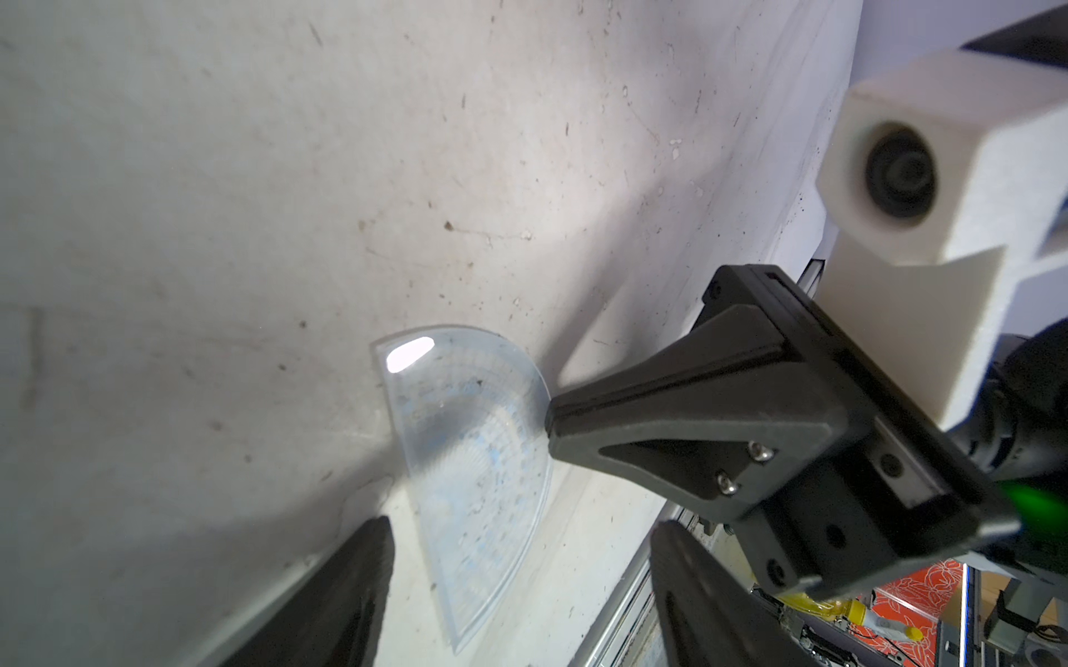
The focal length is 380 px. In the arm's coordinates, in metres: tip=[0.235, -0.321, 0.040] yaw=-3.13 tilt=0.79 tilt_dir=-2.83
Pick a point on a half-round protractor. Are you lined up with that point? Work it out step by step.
Half-round protractor: at (474, 462)
Going straight down, the gripper lands at: (461, 487)
Error right in the image ≈ 0.005 m
Error up in the image ≈ 0.005 m
Image right, in the arm's axes = (cos(yaw), sin(yaw)) = (cos(-3.13), sin(-3.13)) = (-1.000, -0.012)
Image up, in the arm's axes = (-sin(yaw), cos(yaw)) = (0.012, -1.000)
Move = error right × image right + error up × image up = 0.005 × (-1.000, -0.012) + 0.005 × (0.012, -1.000) = (-0.005, -0.005) m
Goal = tip + move = (0.235, -0.321) + (-0.005, -0.005) = (0.230, -0.326) m
Length of the move = √((-0.005)² + (-0.005)²) = 0.007 m
Lined up (within 0.02 m)? 0.007 < 0.02, so yes
